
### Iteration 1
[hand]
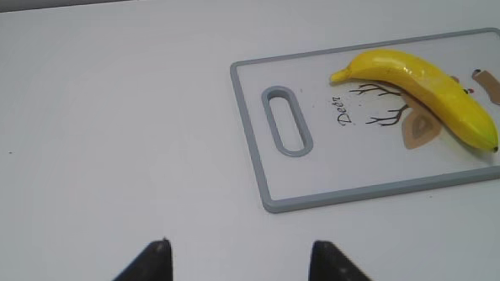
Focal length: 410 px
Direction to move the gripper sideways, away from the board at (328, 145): left.

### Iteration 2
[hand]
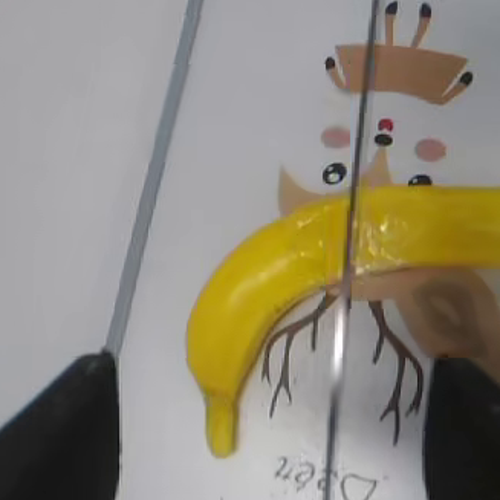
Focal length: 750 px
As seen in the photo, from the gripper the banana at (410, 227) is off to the right.
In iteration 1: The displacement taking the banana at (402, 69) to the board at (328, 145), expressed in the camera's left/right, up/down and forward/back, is 0.088 meters to the left, 0.086 meters down and 0.027 meters back.
